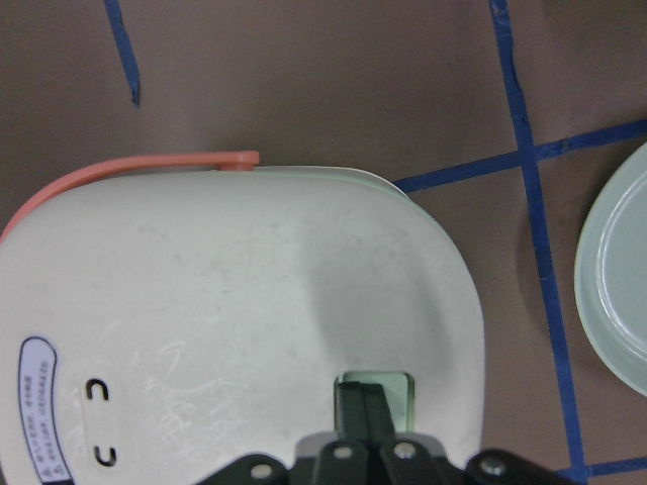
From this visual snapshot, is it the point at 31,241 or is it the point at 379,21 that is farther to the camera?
the point at 379,21

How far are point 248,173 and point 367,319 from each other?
6.5cm

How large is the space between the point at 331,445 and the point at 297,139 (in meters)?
0.236

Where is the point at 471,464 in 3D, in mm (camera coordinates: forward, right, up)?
(108, 33, -52)

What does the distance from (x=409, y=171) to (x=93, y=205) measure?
0.211 m

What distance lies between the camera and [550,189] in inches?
12.18

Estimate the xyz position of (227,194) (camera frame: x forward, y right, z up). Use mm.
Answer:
(152, -33, 15)

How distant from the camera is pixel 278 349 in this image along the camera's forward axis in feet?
0.490

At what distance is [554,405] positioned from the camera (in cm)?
34.0

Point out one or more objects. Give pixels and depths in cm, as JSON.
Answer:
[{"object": "button", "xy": [399, 390], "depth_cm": 15.0}]

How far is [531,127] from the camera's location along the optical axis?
30.3 cm

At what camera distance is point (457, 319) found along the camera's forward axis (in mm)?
151

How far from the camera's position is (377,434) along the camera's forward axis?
0.125 metres

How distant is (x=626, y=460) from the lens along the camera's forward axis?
13.50 inches

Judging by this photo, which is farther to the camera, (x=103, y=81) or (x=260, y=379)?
(x=103, y=81)

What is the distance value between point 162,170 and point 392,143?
0.552 feet

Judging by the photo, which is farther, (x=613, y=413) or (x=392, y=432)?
(x=613, y=413)

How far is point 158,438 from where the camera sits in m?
0.159
